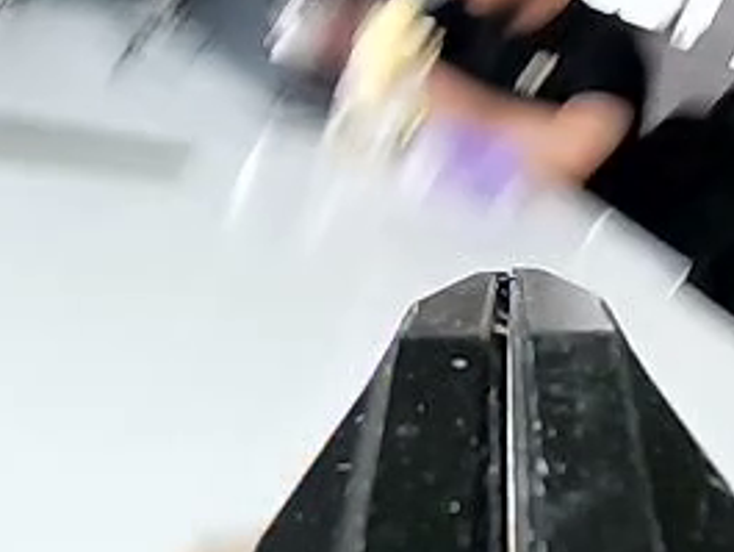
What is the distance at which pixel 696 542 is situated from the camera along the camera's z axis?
57 millimetres

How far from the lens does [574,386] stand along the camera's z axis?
6.7 centimetres

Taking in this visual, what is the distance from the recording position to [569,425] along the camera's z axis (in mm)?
64

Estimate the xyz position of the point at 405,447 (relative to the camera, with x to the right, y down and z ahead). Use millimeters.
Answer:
(3, 13, 64)

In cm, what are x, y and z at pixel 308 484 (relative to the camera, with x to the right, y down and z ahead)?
(-0.4, 1.5, 6.4)

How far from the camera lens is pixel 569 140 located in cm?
113.9

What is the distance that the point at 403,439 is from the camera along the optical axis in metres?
0.065

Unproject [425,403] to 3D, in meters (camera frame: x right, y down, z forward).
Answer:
(0.005, 0.010, 0.067)

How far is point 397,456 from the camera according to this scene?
6.4cm

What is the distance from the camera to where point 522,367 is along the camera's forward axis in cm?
7.0

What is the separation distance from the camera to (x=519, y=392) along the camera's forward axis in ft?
0.221

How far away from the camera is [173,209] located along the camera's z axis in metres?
0.647
